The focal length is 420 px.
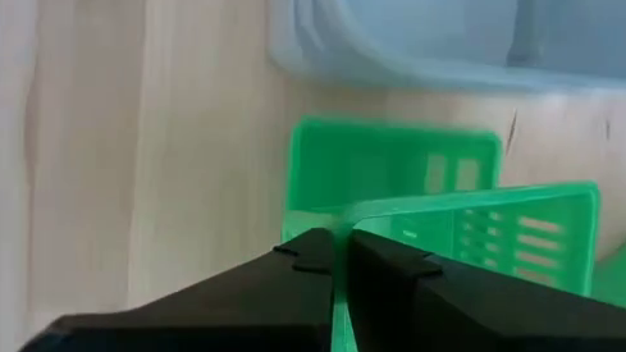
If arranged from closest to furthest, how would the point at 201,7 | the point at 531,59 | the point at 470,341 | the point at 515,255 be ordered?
the point at 470,341, the point at 515,255, the point at 201,7, the point at 531,59

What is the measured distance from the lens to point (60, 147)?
0.202 metres

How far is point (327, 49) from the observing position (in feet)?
0.737

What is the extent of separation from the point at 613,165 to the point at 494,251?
0.212 m

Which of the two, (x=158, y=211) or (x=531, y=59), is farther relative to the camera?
(x=531, y=59)

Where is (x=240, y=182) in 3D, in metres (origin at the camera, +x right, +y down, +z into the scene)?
(-0.041, 0.004, 0.231)

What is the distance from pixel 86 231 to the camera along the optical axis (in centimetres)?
21.1

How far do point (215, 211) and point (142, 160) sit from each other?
0.047 m

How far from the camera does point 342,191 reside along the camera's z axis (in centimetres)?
24.3

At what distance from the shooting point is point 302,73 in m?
0.230

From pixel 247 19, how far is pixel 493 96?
16.6 centimetres

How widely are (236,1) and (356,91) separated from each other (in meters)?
0.083

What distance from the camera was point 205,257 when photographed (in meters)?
0.231

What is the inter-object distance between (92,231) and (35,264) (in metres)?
0.032

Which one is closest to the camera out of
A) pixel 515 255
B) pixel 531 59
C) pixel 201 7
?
pixel 515 255

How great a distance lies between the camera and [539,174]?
29.7 cm

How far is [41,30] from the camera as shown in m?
0.193

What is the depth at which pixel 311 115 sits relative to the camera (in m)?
0.237

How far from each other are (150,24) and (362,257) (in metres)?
0.178

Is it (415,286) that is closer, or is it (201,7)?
(415,286)

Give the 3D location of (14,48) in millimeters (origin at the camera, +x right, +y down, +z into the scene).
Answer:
(-141, -60, 191)

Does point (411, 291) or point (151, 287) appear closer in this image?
point (411, 291)

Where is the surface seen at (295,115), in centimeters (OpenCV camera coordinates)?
(-1.0, -3.4, 23.5)
